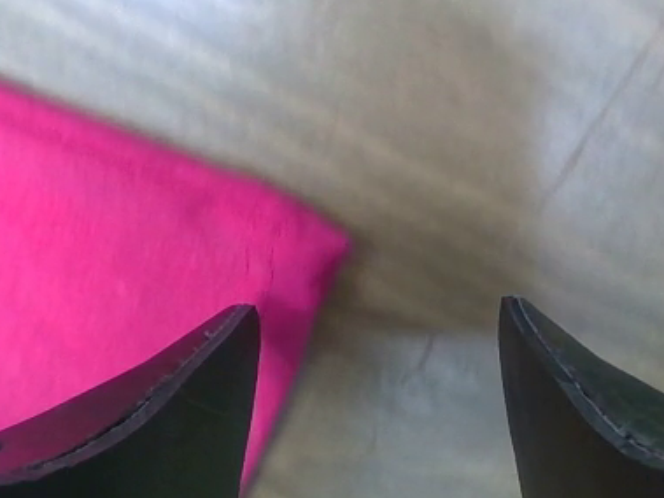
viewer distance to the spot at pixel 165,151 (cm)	15.7
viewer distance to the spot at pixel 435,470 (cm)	17.4
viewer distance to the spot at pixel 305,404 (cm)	17.3
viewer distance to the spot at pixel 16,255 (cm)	17.0
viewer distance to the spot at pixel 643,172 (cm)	14.5
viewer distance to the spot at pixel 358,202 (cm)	15.6
